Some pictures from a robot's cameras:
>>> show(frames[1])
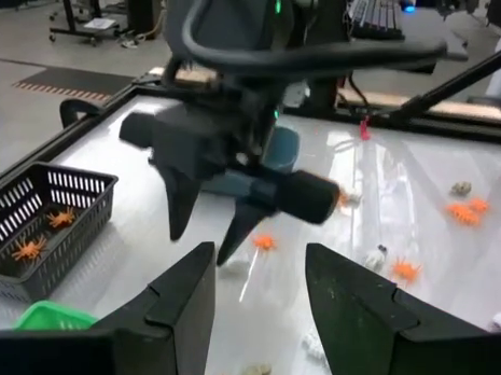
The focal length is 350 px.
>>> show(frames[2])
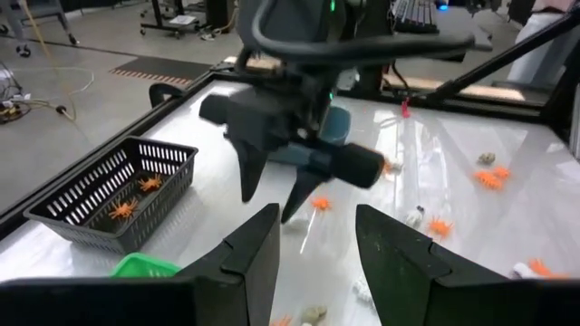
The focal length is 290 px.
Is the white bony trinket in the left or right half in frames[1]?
right

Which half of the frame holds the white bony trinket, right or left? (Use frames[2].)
right

